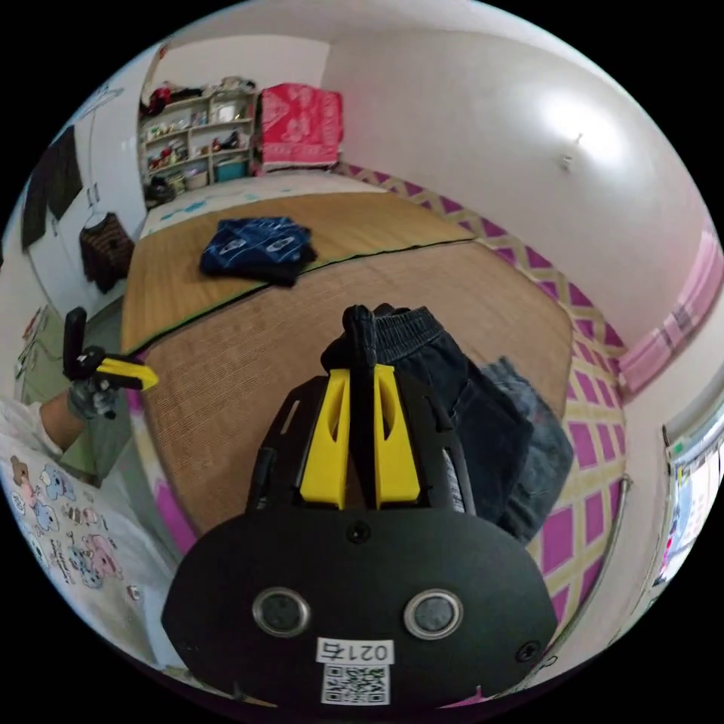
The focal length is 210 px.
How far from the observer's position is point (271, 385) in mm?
430

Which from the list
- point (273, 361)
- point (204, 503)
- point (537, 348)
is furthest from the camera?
point (537, 348)

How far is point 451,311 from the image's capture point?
2.386 feet

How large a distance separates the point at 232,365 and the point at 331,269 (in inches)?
18.68

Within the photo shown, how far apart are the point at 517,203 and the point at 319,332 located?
6.275 feet

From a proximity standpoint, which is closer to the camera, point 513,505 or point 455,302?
point 513,505

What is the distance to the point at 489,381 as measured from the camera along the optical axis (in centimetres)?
40.8

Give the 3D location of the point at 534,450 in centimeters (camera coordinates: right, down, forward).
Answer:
(39.1, 19.1, 37.5)

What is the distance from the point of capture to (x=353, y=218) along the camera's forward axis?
1062mm

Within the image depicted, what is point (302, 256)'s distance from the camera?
63.3 centimetres

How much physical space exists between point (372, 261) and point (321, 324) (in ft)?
1.392

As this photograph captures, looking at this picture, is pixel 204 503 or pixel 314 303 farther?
pixel 314 303

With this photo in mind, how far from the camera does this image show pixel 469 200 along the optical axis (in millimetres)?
1396

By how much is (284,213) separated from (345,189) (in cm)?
102.5

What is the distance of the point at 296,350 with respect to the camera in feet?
1.623

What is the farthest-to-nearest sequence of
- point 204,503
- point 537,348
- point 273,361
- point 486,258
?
point 486,258 > point 537,348 > point 273,361 > point 204,503

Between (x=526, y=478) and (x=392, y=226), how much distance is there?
1322 millimetres

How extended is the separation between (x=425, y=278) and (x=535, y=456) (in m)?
0.741

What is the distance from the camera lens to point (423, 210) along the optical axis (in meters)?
1.601

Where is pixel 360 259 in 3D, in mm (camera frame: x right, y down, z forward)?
(-14, -432, 790)

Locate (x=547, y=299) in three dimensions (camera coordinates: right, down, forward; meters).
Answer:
(1.373, -0.503, 1.190)

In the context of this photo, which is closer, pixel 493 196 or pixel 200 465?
pixel 200 465

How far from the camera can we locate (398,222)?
3.897 feet
